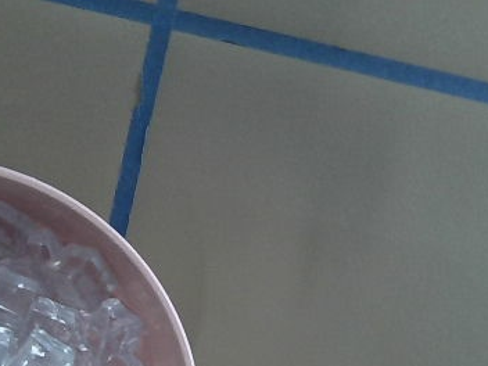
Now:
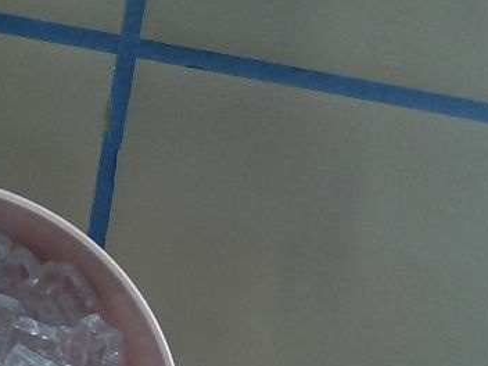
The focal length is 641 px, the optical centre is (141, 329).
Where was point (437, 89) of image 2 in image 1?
[485, 77]
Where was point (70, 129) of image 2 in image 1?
[98, 103]
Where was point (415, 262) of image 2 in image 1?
[446, 258]
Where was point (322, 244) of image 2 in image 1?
[351, 235]
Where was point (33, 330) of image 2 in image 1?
[52, 314]
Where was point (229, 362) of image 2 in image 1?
[248, 350]
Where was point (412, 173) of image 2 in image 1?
[451, 166]
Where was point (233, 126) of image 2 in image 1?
[268, 107]
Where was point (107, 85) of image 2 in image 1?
[139, 57]
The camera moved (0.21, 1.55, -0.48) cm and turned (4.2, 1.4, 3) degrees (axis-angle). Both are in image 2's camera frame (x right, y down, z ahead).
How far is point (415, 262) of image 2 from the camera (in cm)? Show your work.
Match in image 1: (446, 258)
Lens distortion: small
With the camera's turn undone = (446, 258) rotated by (-4.2, -1.4, -3) degrees = (422, 291)
Disparity in y = 291 − 262 = 29 px
Pixels from centre = 291 − 329 = -38 px
Depth = (focal length × move down − pixels from centre × move ahead) / disparity = (641 × 1.55 − (-38) × (-0.48)) / 29 = (993.55 − 18.24) / 29 = 975.31 / 29 = 33.6 cm
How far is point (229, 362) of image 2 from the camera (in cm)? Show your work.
Match in image 1: (248, 350)
Lens distortion: small
With the camera's turn undone = (248, 350) rotated by (-4.2, -1.4, -3) degrees = (235, 392)
Disparity in y = 392 − 362 = 30 px
Pixels from centre = 392 − 329 = 63 px
Depth = (focal length × move down − pixels from centre × move ahead) / disparity = (641 × 1.55 − 63 × (-0.48)) / 30 = (993.55 − (-30.24)) / 30 = 1023.79 / 30 = 34.1 cm
